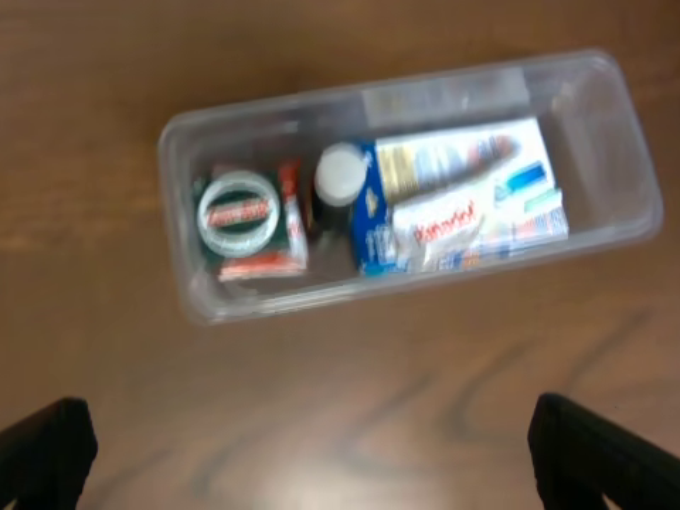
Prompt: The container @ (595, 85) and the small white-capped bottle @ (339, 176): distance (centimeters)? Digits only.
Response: 21.4

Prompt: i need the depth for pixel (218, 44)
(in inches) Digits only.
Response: 16.0

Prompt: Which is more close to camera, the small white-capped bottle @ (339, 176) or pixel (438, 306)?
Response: small white-capped bottle @ (339, 176)

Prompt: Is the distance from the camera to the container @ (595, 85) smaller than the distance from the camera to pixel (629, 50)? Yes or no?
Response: Yes.

